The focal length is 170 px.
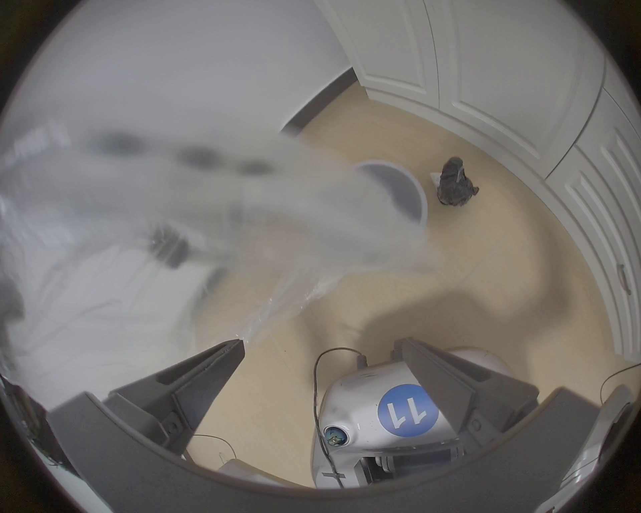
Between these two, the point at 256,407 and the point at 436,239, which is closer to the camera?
the point at 436,239

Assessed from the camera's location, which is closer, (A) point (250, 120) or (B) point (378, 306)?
(B) point (378, 306)

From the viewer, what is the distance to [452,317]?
1.267 ft

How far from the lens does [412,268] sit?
18.30 inches

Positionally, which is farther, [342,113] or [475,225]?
[342,113]

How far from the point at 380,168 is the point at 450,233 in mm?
297

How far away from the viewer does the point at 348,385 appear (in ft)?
0.888

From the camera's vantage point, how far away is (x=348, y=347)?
513 mm

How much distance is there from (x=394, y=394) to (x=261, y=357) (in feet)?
2.086

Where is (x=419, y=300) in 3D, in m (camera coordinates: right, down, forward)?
(0.282, 0.124, 0.440)

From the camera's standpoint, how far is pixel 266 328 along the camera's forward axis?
68.7cm

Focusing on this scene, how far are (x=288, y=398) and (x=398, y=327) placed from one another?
53.2cm

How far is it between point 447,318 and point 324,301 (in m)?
0.387

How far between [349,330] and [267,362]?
413 millimetres

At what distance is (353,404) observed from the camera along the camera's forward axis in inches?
9.58

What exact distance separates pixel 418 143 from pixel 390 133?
0.414 ft

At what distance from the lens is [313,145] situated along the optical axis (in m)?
0.748

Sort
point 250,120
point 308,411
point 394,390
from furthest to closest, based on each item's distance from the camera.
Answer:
point 250,120, point 308,411, point 394,390

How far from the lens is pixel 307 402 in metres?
0.537

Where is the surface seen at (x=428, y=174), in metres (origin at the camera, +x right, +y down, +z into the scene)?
(0.354, -0.270, 0.476)

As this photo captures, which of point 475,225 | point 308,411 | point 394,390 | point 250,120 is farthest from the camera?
point 250,120

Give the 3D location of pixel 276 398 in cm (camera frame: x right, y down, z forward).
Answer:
(-18.9, 61.2, 60.0)

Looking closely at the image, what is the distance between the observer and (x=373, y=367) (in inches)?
11.01
